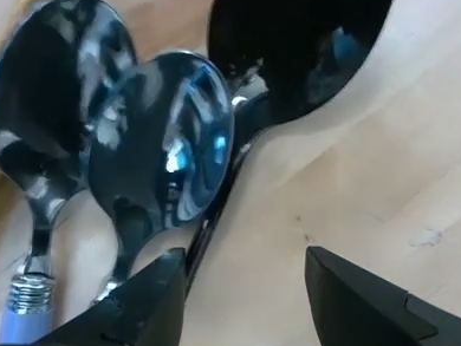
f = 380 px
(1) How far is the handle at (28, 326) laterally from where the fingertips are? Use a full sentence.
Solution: The sideways correction needed to align the end effector with the handle at (28, 326) is 6.1 cm left.
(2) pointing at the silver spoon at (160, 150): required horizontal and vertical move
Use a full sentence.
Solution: The planar move that aligns the end effector with the silver spoon at (160, 150) is 2.3 cm left and 3.5 cm up.
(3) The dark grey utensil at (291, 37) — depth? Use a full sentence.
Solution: In camera coordinates, the dark grey utensil at (291, 37) has a depth of 9.1 cm.
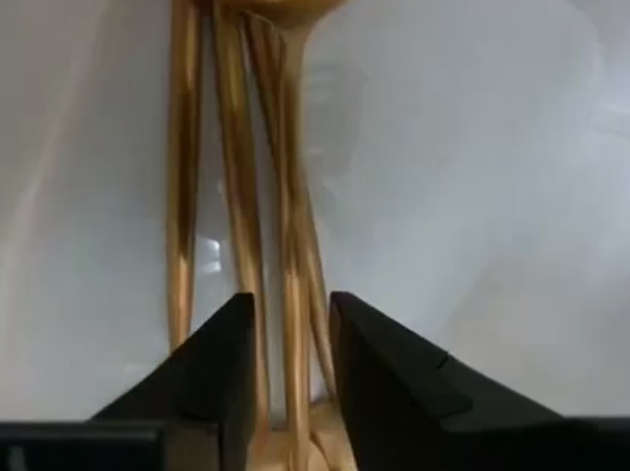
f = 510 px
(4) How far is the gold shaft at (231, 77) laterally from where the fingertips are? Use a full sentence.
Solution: The sideways correction needed to align the end effector with the gold shaft at (231, 77) is 1.4 cm left.
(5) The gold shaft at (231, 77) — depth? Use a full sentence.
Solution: In camera coordinates, the gold shaft at (231, 77) has a depth of 11.1 cm.
